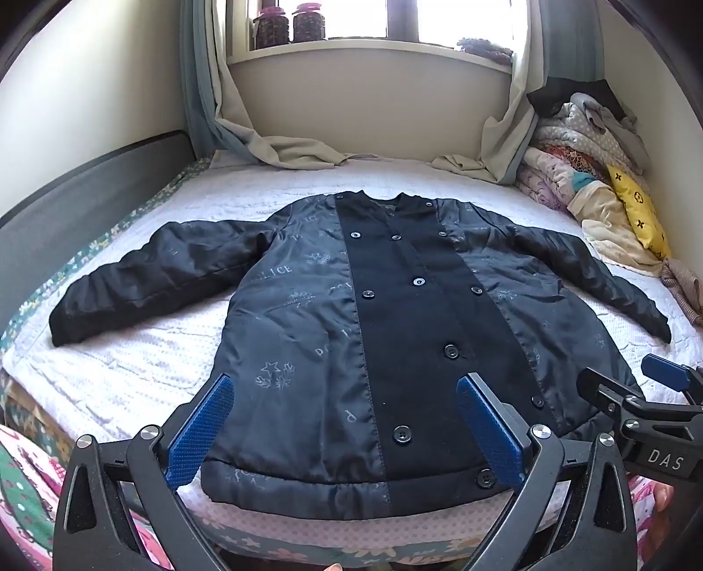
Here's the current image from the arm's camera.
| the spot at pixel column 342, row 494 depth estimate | 14.6 cm |
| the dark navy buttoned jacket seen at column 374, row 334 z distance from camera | 25.7 cm |
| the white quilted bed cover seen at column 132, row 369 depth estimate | 23.1 cm |
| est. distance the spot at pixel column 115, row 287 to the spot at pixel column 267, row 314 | 24.7 cm |
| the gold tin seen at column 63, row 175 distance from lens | not in view |
